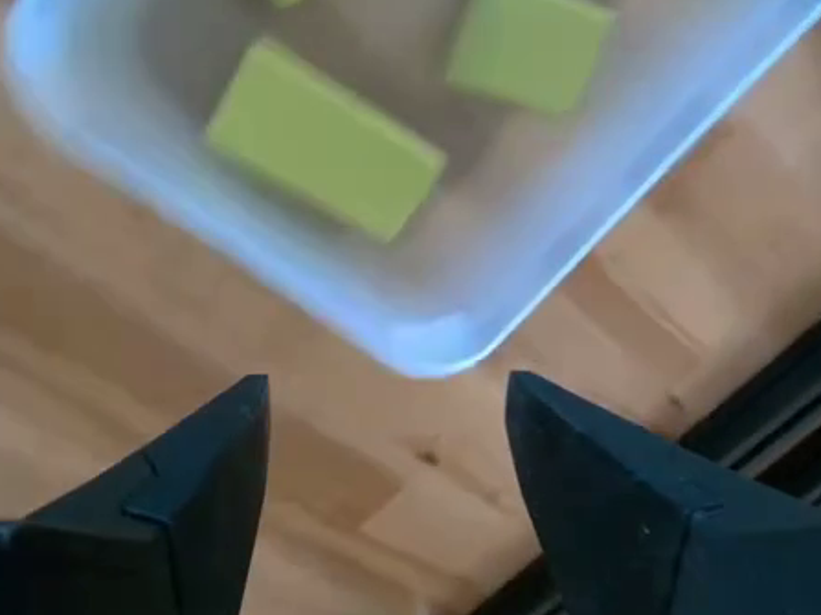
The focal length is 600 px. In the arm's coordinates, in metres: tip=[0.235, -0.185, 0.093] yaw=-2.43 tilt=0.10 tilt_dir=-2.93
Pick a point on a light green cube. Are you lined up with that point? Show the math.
Light green cube: pixel (533, 33)
Going straight down, the gripper lands at: (341, 228)
Offset right in the image ≈ 0.061 m
Offset up in the image ≈ 0.062 m
Image right, in the arm's axes = (cos(yaw), sin(yaw)) = (cos(-2.43), sin(-2.43)) = (-0.757, -0.653)
Image up, in the arm's axes = (-sin(yaw), cos(yaw)) = (0.653, -0.757)
Move = offset right * image right + offset up * image up = 0.061 * (-0.757, -0.653) + 0.062 * (0.653, -0.757) = (-0.006, -0.087) m
New position = tip + move = (0.235, -0.185) + (-0.006, -0.087) = (0.229, -0.272) m
Length of the move = sqrt((-0.006)^2 + (-0.087)^2) = 0.087 m
Lined up (within 0.02 m)? 0.087 >= 0.02, so no
